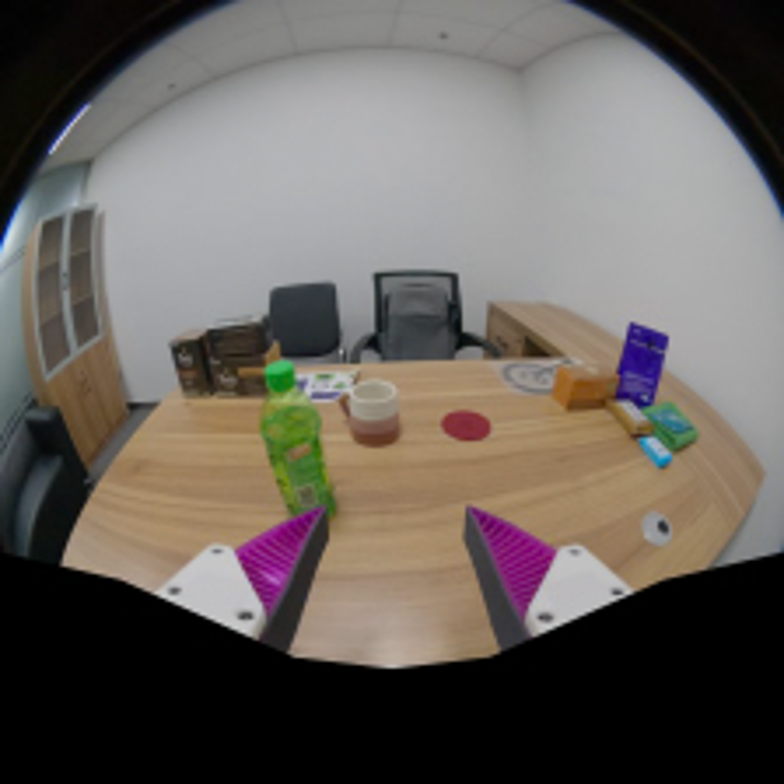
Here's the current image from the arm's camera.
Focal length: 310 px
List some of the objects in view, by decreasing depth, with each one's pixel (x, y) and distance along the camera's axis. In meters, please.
1. black office chair: [302, 320]; 1.539 m
2. wooden cabinet: [505, 330]; 1.310 m
3. black office chair: [418, 313]; 1.302 m
4. dark brown box: [232, 376]; 0.602 m
5. dark brown box: [187, 351]; 0.574 m
6. dark brown box: [229, 337]; 0.561 m
7. orange box: [579, 386]; 0.532 m
8. red round coaster: [463, 425]; 0.530 m
9. purple pouch: [642, 358]; 0.519 m
10. white and brown mug: [372, 407]; 0.457 m
11. green plastic bottle: [288, 425]; 0.272 m

